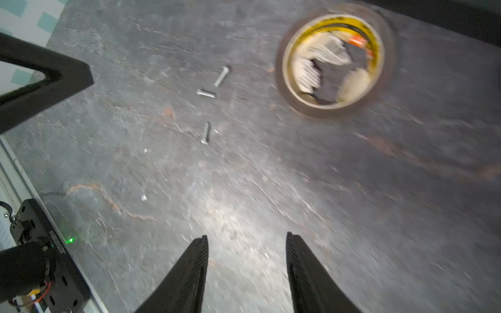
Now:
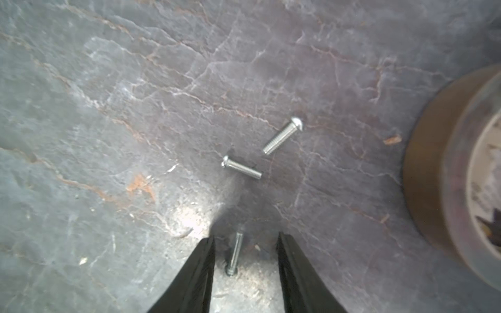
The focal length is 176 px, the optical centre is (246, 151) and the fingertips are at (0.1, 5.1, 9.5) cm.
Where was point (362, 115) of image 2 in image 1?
[256, 61]
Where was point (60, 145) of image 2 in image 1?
[139, 101]
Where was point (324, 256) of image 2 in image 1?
[246, 130]
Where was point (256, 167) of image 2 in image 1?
[213, 93]
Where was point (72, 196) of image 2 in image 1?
[142, 121]
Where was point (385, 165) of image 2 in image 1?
[269, 81]
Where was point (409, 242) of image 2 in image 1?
[285, 116]
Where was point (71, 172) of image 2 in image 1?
[142, 111]
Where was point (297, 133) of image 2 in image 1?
[228, 75]
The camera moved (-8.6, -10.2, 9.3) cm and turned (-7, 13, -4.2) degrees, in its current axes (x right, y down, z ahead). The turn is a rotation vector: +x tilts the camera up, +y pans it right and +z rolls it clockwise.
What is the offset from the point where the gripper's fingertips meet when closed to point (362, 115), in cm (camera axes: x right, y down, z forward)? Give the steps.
Match in image 1: (256, 61)
Lens distortion: small
Without the rotation = (256, 61) rotated by (7, -13, 4.2) degrees = (223, 30)
Shift in x = 223 - 362 = -139 px
Pixels from centre = 223 - 246 = -23 px
Depth = (focal length * move right - pixels from centre * move ahead) / shift = (176 * (-8.6) - (-23) * 9.3) / (-139) = (-1513.6 - (-213.9)) / (-139) = -1299.7 / (-139) = 9.4 cm
Right of the camera ~ 6.2 cm
Down from the camera ~ -1.7 cm
Offset = (right, down, depth) - fingertips = (6.2, -1.7, 9.4) - (0.1, 5.1, 9.5) = (6.1, -6.8, -0.1) cm
Would closing now pinch that exact spot? no
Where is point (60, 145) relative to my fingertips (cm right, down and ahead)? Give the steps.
Match in image 1: (139, 101)
Lens distortion: small
Without the rotation = (139, 101) rotated by (7, -13, 4.2) degrees = (72, 52)
Shift in y = 52 - 145 = -93 px
Pixels from centre = 52 - 151 = -99 px
Depth = (focal length * move down - pixels from centre * move ahead) / shift = (176 * (-10.2) - (-99) * 9.3) / (-93) = (-1795.2 - (-920.7)) / (-93) = -874.5 / (-93) = 9.4 cm
Right of the camera ~ -10.0 cm
Down from the camera ~ -0.2 cm
Offset = (right, down, depth) - fingertips = (-10.0, -0.2, 9.4) - (0.1, 5.1, 9.5) = (-10.1, -5.3, -0.1) cm
Would closing now pinch that exact spot? no
